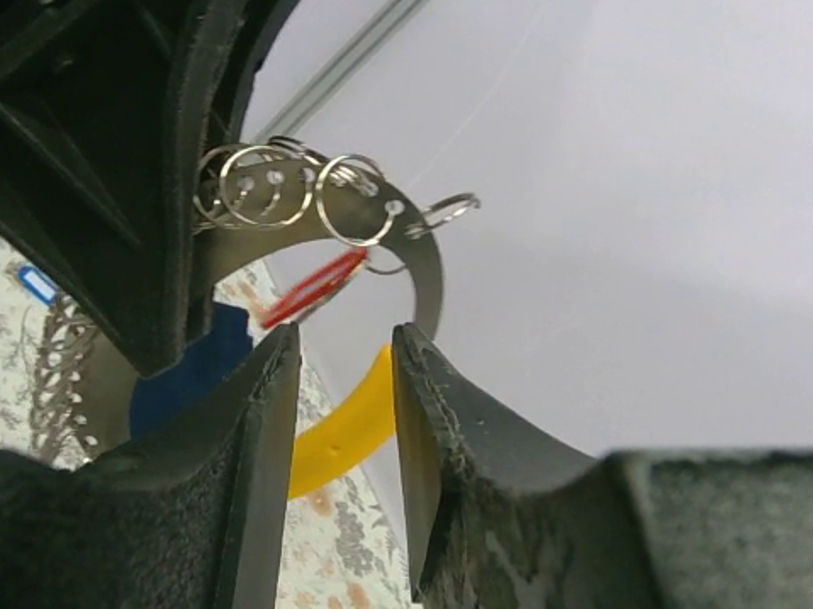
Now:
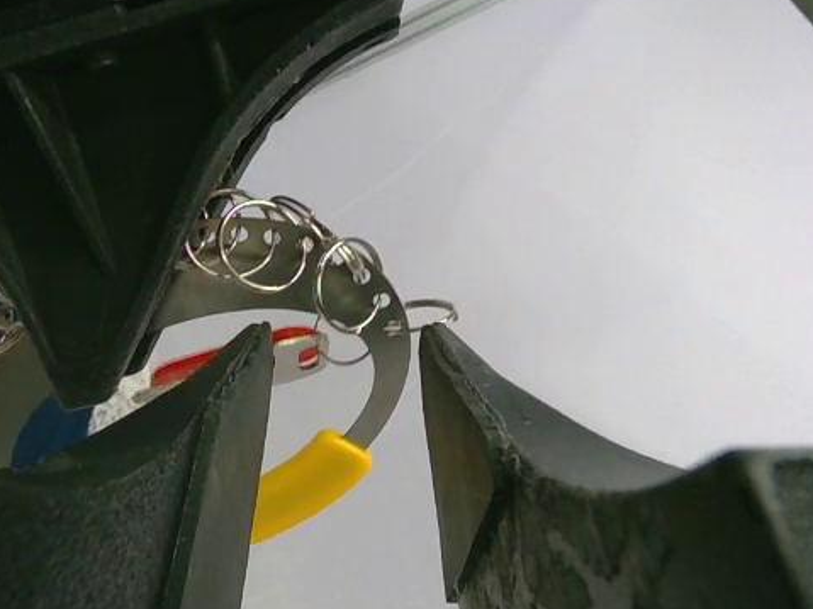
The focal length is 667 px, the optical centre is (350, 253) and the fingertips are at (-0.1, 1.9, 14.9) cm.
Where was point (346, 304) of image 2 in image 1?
[365, 218]
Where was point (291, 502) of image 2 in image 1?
[364, 428]
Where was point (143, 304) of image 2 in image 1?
[172, 268]
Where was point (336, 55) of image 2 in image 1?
out of view
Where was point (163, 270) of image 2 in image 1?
[178, 233]
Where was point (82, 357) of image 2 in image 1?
[140, 328]
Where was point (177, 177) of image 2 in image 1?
[158, 145]
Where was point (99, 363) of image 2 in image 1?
[157, 331]
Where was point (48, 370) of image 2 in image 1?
[118, 347]
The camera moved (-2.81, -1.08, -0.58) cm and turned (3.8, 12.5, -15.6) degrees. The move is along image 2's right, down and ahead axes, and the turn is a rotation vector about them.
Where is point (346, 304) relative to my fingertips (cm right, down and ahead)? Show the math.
In image 1: (365, 218)
Lens distortion: small
Corrected for the turn = (365, 218) rotated by (-3.8, -12.5, 15.6) degrees = (223, 247)
Parallax in x = 223 - 346 = -123 px
Pixels from centre = 223 - 350 = -127 px
Depth = (focal length × move right - pixels from centre × move ahead) / parallax = (667 × (-2.81) - (-127) × (-0.58)) / (-123) = (-1874.27 - 73.66) / (-123) = -1947.93 / (-123) = 15.8 cm
Right of the camera = (x - centre x) × depth / focal length = (346 - 350) × 15.8 / 667 = -0.1 cm
Down from the camera = (y - centre y) × depth / focal length = (304 - 253) × 15.8 / 667 = 1.2 cm
From the fingertips = (right, down, depth) - fingertips = (-0.1, 1.2, 15.8) - (-0.1, 1.9, 14.9) = (0.0, -0.7, 0.9) cm
Would the fingertips close on that exact spot? maybe
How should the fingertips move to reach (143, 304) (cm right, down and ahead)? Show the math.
In image 1: (172, 268)
Lens distortion: small
Corrected for the turn = (172, 268) rotated by (-3.8, -12.5, 15.6) degrees = (2, 241)
Parallax in x = 2 - 143 = -141 px
Pixels from centre = 2 - 350 = -348 px
Depth = (focal length × move right - pixels from centre × move ahead) / parallax = (667 × (-2.81) - (-348) × (-0.58)) / (-141) = (-1874.27 - 201.84) / (-141) = -2076.11 / (-141) = 14.7 cm
Right of the camera = (x - centre x) × depth / focal length = (143 - 350) × 14.7 / 667 = -4.6 cm
Down from the camera = (y - centre y) × depth / focal length = (304 - 253) × 14.7 / 667 = 1.1 cm
From the fingertips = (right, down, depth) - fingertips = (-4.6, 1.1, 14.7) - (-0.1, 1.9, 14.9) = (-4.5, -0.8, -0.2) cm
Would the fingertips close on that exact spot? maybe
